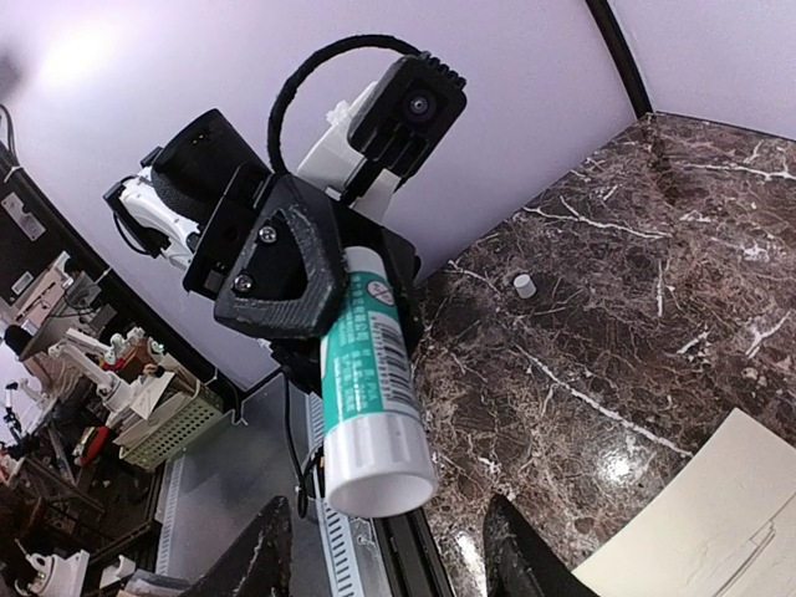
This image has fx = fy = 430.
If I drag the envelope seen at (715, 522) straight toward the small white cap seen at (525, 284), which way does it move in the image, left or right?
=> Left
If this photo were mirrored horizontally, would the glue stick seen at (367, 388) appear to the right or left of the envelope seen at (715, 522)?
=> Right
Would it be wrong to deny that the glue stick seen at (367, 388) is to the left of the small white cap seen at (525, 284), from the camera's perspective?
=> Yes
In a depth image where larger numbers mean farther from the camera, which would have the smaller value, the glue stick seen at (367, 388) or the envelope seen at (715, 522)?
=> The glue stick
Would the envelope seen at (715, 522) need a longer hook than the small white cap seen at (525, 284) to pull it in to the camera?
=> No
